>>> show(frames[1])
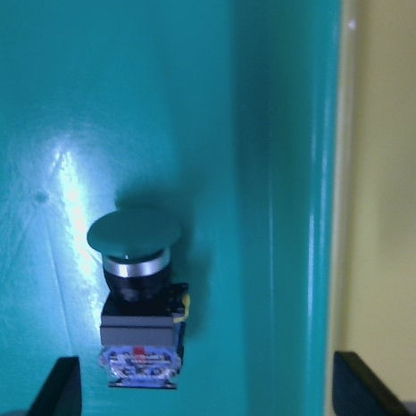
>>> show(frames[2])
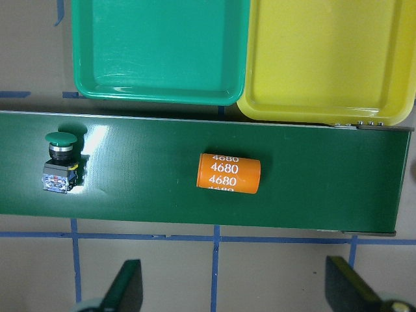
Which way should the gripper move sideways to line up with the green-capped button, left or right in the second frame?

left

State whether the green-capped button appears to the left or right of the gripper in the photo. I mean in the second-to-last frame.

left

